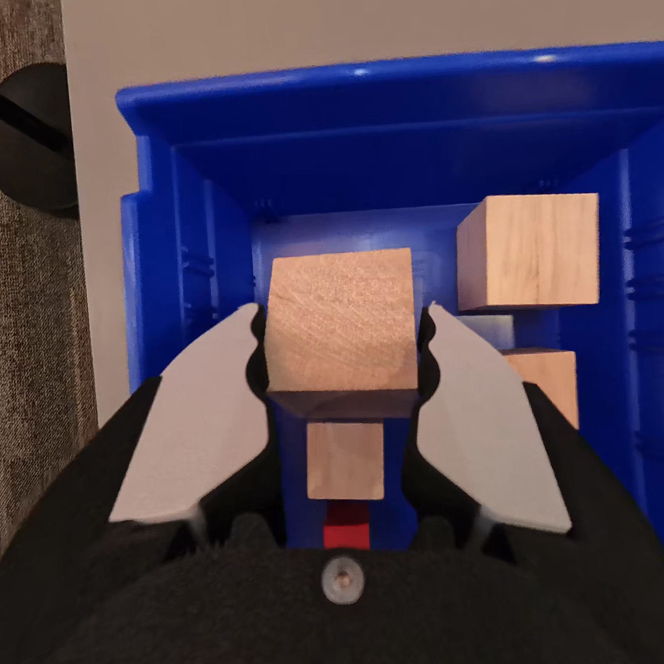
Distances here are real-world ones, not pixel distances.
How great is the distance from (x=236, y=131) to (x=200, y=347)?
0.090 metres

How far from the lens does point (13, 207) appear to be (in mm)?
1039

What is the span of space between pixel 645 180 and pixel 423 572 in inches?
7.32

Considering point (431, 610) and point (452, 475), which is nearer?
point (431, 610)

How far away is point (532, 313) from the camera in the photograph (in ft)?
0.685

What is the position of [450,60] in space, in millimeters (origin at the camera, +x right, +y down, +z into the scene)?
(39, -88, 115)

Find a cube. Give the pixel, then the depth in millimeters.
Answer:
(340,323), 123 millimeters

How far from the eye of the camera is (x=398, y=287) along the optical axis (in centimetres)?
12.3

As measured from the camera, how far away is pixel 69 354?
102.6 centimetres

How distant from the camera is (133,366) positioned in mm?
124

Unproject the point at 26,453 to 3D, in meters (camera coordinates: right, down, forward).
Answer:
(-0.849, 0.340, 1.042)

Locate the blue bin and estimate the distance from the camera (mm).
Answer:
(428, 93), 124 mm

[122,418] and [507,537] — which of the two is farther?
[122,418]

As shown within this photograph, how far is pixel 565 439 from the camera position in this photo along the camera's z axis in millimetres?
74

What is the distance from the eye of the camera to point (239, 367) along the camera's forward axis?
0.094 metres

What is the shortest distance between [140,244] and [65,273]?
112.8 cm

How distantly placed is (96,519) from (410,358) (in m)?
0.088

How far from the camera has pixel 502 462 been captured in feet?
0.227
